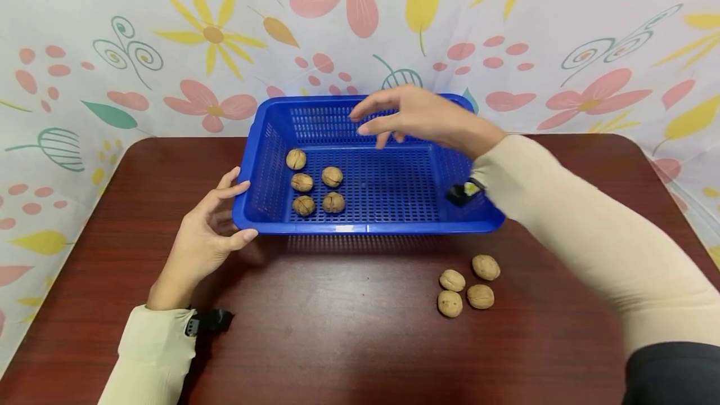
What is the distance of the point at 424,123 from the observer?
29.0 cm

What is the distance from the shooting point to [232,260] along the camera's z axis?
42.6 cm

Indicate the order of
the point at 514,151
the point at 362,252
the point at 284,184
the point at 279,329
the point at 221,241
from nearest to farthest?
the point at 514,151, the point at 221,241, the point at 279,329, the point at 362,252, the point at 284,184

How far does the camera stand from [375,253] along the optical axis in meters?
0.422

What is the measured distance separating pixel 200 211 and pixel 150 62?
10.05 inches

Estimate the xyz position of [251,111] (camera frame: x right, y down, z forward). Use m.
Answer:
(-0.175, -0.182, 0.475)

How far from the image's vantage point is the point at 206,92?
42.8 centimetres

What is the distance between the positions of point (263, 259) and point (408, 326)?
240 mm

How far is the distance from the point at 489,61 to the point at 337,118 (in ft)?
0.820

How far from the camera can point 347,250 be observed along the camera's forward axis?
43.0cm

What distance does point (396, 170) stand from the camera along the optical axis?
490mm

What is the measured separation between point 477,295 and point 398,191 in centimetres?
21.0

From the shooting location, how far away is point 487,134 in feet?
0.905

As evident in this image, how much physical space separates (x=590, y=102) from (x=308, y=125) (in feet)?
1.551

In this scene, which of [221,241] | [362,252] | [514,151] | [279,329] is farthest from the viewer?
[362,252]

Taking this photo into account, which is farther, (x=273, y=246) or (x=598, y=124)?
(x=598, y=124)

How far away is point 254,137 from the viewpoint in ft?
1.335

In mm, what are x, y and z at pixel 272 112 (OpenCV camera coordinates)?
(-129, -168, 445)

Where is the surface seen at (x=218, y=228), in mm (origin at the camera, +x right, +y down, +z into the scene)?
(-186, 41, 379)

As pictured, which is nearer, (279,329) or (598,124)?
(279,329)

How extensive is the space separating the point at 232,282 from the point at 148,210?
23.4 centimetres

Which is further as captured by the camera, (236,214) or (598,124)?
(598,124)

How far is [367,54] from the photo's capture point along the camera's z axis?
37.5 centimetres
